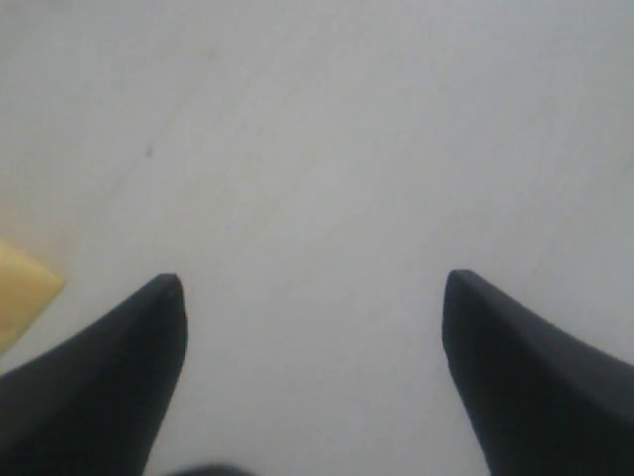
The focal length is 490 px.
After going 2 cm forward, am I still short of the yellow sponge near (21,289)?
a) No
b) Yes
b) Yes
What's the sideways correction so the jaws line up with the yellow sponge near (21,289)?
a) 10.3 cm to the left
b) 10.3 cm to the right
a) 10.3 cm to the left
